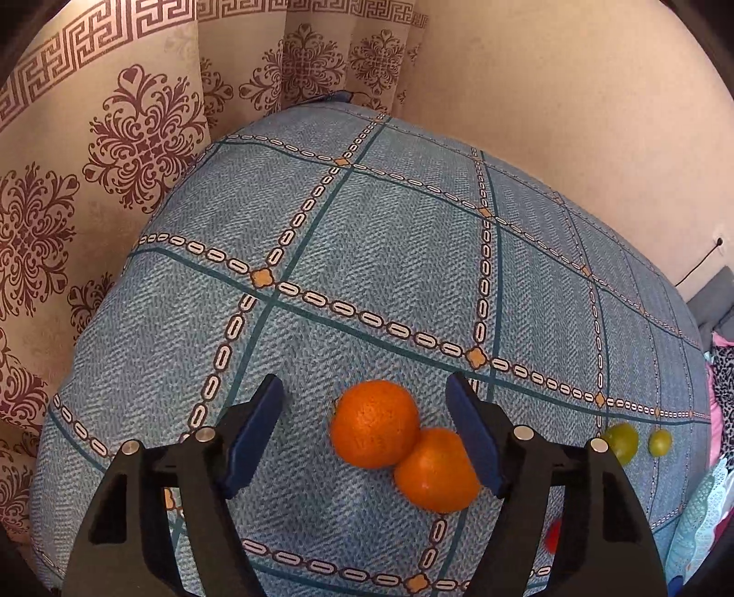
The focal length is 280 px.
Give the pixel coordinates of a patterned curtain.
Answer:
[92,152]

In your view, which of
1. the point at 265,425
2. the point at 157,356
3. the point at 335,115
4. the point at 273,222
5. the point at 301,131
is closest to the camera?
the point at 265,425

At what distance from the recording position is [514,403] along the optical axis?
13.9 cm

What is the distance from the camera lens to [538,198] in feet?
0.900

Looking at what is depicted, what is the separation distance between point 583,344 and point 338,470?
20.1 centimetres

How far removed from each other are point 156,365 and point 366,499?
12.2cm

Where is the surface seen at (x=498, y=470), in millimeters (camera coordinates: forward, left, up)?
(62, -37, -46)

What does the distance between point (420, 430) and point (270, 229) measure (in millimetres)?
141

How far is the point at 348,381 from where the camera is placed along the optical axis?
0.437ft

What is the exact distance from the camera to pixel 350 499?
0.344ft

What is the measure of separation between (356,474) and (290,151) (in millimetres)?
239

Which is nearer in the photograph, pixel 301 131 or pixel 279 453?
pixel 279 453

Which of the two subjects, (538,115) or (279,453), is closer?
(279,453)

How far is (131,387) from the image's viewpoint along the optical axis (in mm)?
104

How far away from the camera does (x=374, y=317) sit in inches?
5.96

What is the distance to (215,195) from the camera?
0.566 feet

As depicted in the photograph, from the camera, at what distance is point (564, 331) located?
0.175 metres

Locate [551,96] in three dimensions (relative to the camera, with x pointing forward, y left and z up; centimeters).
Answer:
(55.6, -58.9, 64.8)
